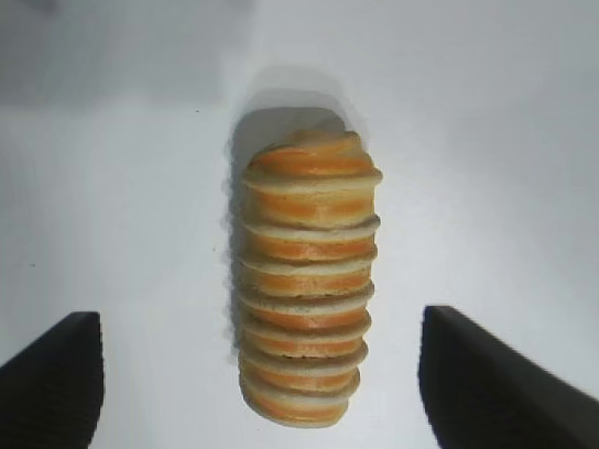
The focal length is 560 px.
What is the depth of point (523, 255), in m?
0.29
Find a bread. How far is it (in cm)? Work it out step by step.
Location: (311, 222)
Endpoints: (240, 275), (369, 280)
Apparent size = sqrt((369 - 240)^2 + (280 - 275)^2) = 129 px
Physical size ≈ 5.7 cm
Distance = focal length * physical size / apparent size = 560 * 5.7 / 129 = 24.7 cm
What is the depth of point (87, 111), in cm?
26.8
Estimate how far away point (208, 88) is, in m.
0.26
